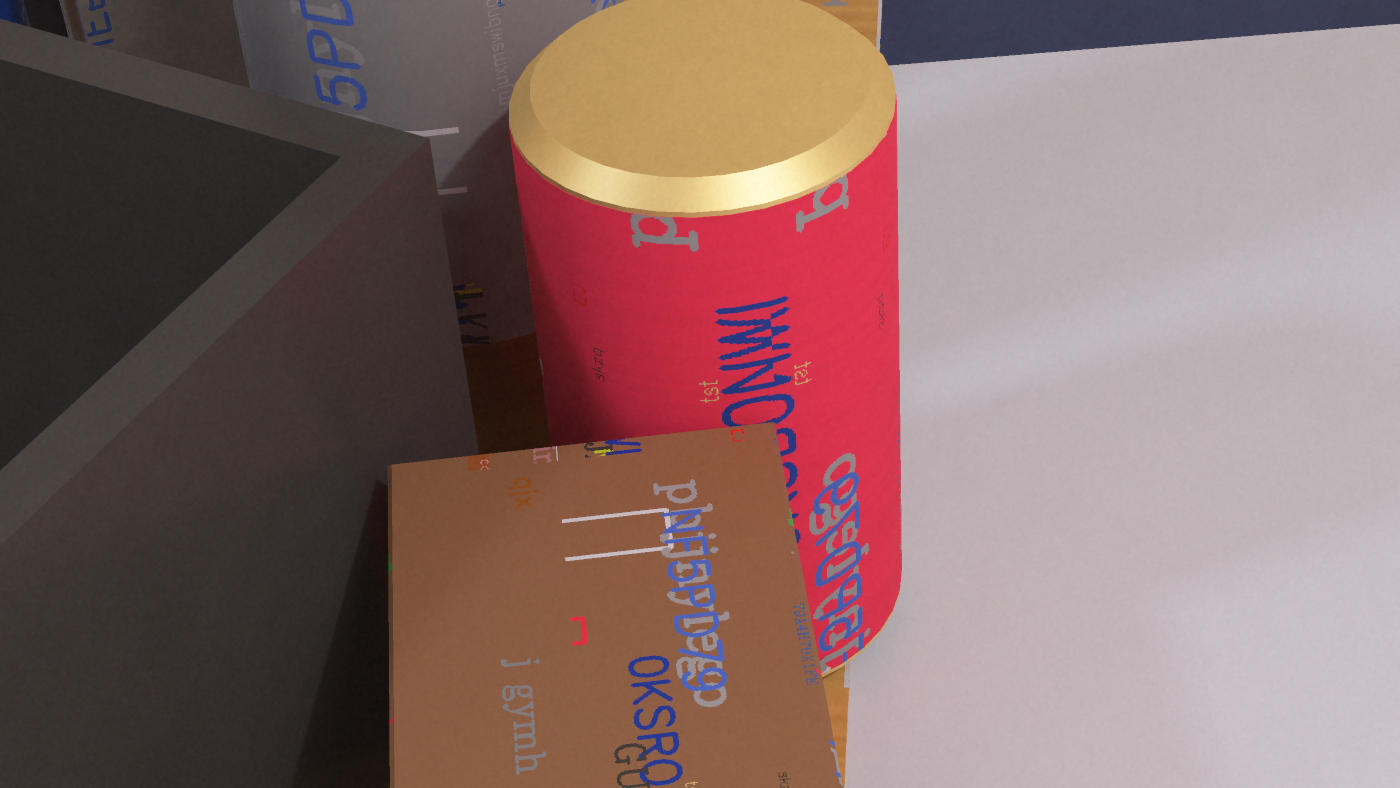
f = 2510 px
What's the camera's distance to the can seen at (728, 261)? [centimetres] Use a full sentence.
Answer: The range from the camera to the can seen at (728, 261) is 40.8 cm.
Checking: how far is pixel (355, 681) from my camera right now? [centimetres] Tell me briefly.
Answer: The depth at pixel (355, 681) is 44.7 cm.
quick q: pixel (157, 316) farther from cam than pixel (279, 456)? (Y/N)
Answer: Y
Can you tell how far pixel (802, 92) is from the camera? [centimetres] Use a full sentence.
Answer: From the viewpoint of this photo, pixel (802, 92) is 41.8 cm away.
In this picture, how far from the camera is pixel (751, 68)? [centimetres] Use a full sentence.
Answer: From the viewpoint of this photo, pixel (751, 68) is 42.5 cm away.
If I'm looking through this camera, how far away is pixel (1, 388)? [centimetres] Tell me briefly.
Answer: From the lens, pixel (1, 388) is about 51.2 cm away.
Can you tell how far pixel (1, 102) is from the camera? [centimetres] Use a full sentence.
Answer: The distance from the camera to pixel (1, 102) comes out to 45.3 cm.
